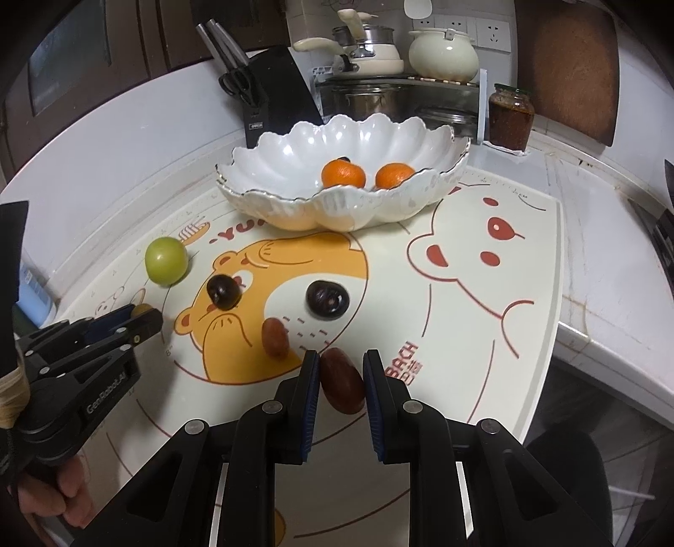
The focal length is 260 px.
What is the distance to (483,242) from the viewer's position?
0.217m

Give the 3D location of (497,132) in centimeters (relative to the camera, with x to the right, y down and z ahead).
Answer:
(32.7, -32.7, 39.5)

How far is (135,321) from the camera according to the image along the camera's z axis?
134 millimetres

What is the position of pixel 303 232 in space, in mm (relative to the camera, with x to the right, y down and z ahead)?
(-37, -57, 254)

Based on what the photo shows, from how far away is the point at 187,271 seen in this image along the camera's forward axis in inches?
9.47

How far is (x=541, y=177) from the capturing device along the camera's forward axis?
32.3 cm

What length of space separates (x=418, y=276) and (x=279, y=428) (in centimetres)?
16.0

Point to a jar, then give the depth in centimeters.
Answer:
(511,116), 34.4 centimeters

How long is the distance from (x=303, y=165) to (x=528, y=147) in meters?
0.557

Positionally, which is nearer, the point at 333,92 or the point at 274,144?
the point at 274,144

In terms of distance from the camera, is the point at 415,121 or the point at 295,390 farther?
the point at 415,121

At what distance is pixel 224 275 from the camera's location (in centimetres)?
19.1

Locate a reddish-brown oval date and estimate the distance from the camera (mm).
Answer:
[342,386], 109 mm

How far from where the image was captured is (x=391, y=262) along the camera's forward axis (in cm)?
21.2

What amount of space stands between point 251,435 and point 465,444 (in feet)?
0.202

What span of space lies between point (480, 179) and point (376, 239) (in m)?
0.213

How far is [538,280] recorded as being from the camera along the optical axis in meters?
0.178

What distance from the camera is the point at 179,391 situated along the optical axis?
0.492ft

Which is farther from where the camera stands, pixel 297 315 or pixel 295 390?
pixel 297 315
